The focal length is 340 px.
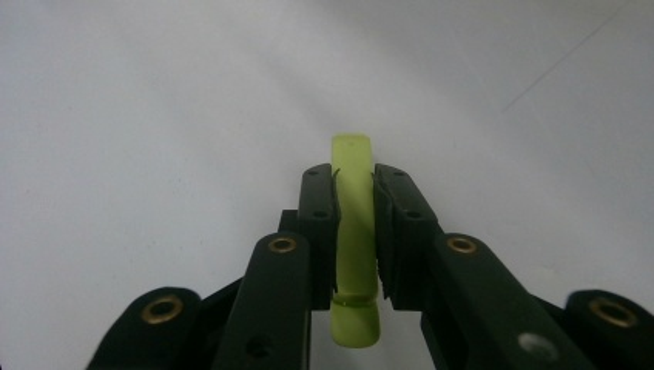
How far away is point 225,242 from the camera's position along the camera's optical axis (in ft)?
0.432

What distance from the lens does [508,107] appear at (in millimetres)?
154

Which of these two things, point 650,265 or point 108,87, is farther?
point 108,87

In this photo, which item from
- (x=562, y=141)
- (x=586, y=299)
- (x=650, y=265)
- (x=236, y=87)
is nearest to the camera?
(x=586, y=299)

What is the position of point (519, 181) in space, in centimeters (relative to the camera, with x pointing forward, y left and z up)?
(13.7, -7.9, 0.1)

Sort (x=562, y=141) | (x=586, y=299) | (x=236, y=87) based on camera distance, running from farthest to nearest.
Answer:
(x=236, y=87) > (x=562, y=141) > (x=586, y=299)

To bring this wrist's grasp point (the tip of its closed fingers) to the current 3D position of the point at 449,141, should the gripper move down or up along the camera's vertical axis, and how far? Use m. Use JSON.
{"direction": "up", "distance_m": 0.026}

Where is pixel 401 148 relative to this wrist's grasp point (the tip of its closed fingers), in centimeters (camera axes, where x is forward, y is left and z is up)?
(3.5, -2.4, 2.2)

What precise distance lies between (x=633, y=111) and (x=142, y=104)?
9.00 inches

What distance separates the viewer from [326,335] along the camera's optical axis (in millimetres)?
98

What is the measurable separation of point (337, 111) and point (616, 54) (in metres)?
0.140

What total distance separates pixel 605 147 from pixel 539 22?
7.9cm

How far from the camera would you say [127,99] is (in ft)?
0.549

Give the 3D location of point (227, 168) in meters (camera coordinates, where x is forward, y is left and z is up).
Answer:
(0.146, 0.043, 0.007)

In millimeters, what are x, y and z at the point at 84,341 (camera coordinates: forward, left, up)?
(118, 86, -56)

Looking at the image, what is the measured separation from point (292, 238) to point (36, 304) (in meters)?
0.117

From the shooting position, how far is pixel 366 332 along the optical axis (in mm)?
89

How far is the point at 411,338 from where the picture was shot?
0.114m

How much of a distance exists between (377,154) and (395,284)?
0.251 feet

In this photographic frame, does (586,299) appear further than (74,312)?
No

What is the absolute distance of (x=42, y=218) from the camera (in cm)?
14.0

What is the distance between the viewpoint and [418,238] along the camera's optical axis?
77mm

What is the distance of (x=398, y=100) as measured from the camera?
0.522 ft

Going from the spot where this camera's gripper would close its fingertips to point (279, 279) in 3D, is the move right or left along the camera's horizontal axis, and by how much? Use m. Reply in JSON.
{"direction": "left", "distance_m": 0.017}

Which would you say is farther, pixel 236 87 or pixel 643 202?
pixel 236 87

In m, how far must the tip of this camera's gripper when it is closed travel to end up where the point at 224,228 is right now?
0.055

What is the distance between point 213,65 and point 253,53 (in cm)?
2.2
